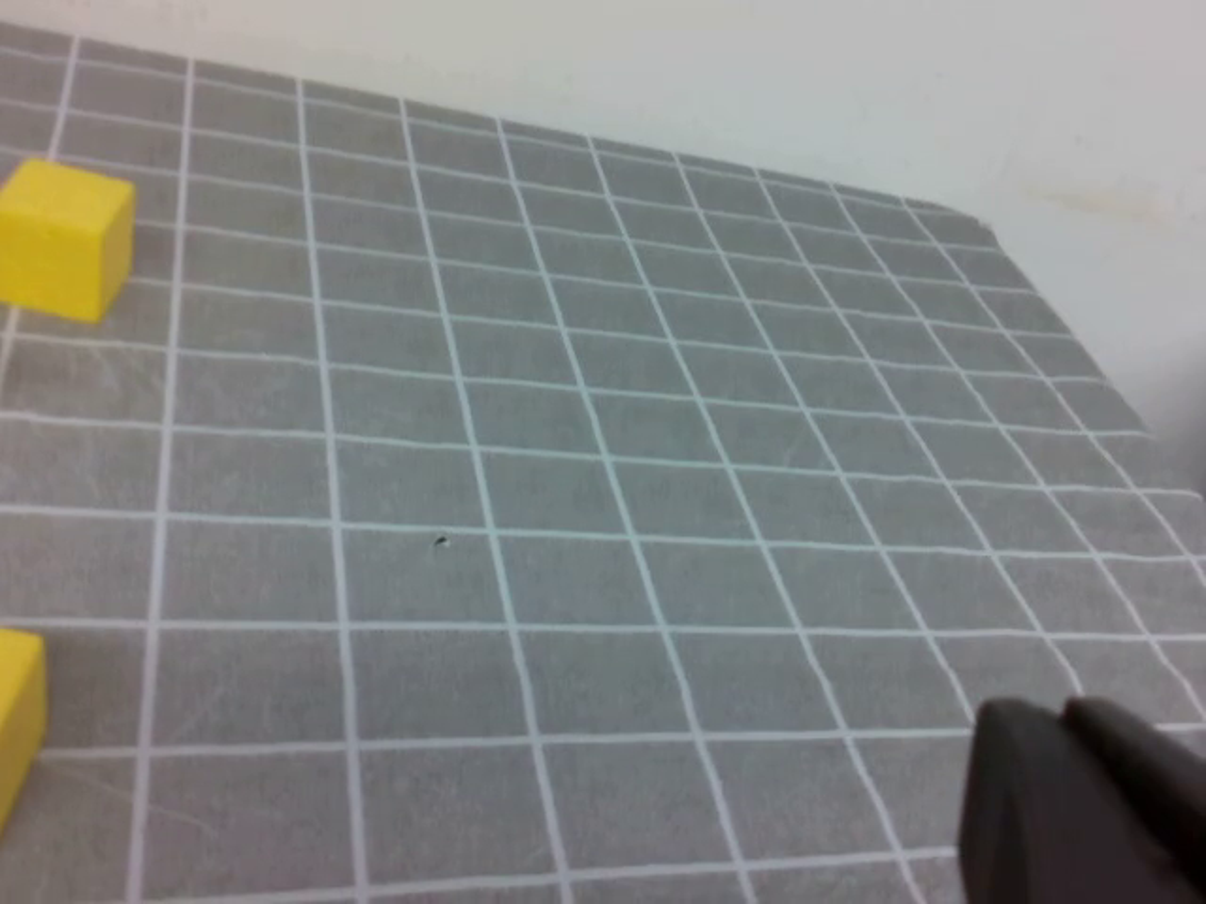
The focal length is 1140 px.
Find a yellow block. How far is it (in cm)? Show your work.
Location: (65, 215)
Opposite edges: (45, 312), (79, 171)
Size in pixels = sqrt((79 - 45)^2 + (312 - 171)^2) = 145 px
Physical size: about 5.2 cm
Distance from the camera = focal length * physical size / size in pixels = 1140 * 5.2 / 145 = 40.9 cm
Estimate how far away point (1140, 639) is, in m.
0.468
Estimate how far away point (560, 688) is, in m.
0.357
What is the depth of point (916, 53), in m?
0.661
